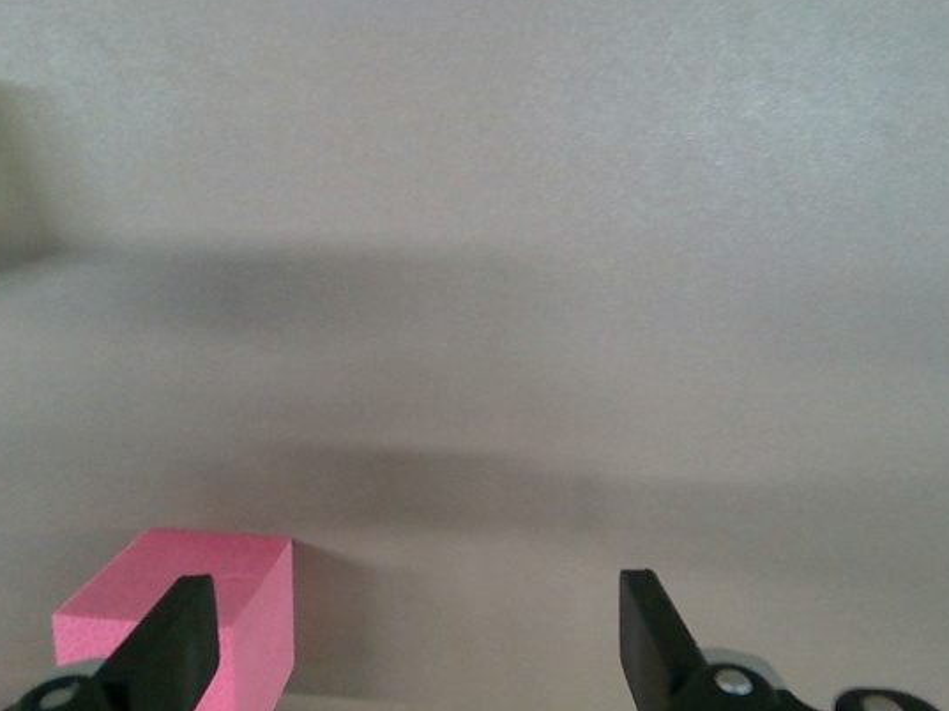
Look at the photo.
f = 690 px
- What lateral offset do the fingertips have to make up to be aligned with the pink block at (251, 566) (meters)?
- Approximately 0.068 meters left.
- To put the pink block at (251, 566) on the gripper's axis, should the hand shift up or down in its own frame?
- It's down in the gripper's frame.
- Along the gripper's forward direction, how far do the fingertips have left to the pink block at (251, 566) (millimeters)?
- Something like 86 millimeters.
